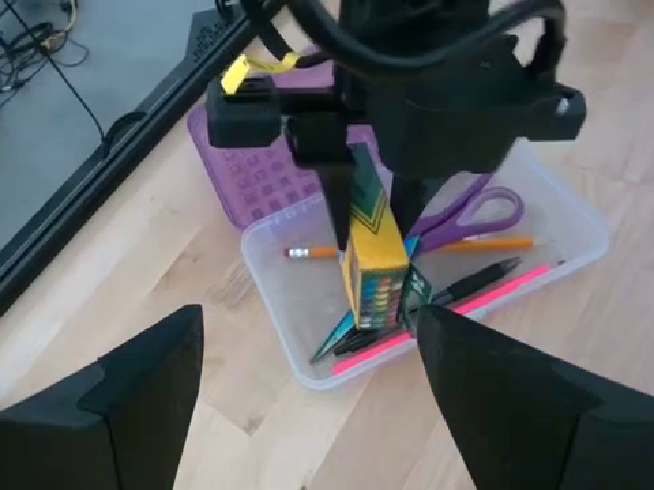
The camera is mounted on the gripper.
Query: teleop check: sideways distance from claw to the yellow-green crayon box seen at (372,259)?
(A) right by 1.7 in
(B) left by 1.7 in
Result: (A) right by 1.7 in
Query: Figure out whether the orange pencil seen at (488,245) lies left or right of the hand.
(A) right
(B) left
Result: (A) right
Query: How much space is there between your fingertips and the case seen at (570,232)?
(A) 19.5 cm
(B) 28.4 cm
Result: (B) 28.4 cm
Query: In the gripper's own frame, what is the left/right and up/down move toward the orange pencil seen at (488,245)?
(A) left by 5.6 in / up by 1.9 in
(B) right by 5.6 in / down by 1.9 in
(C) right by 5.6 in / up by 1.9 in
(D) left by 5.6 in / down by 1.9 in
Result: (B) right by 5.6 in / down by 1.9 in
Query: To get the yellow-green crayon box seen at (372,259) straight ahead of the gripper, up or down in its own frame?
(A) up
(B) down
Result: (B) down
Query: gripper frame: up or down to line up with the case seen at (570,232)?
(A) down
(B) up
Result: (A) down
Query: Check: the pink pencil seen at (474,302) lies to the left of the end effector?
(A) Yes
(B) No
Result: (B) No
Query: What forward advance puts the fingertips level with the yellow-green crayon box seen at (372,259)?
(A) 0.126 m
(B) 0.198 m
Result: (A) 0.126 m
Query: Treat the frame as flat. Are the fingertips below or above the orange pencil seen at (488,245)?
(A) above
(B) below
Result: (B) below
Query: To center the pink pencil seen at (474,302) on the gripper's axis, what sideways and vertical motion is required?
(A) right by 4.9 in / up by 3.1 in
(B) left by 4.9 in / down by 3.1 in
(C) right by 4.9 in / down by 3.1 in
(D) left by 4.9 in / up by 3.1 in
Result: (C) right by 4.9 in / down by 3.1 in
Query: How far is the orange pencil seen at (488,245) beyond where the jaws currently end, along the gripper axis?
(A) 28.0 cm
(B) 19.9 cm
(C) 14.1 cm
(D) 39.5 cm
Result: (B) 19.9 cm
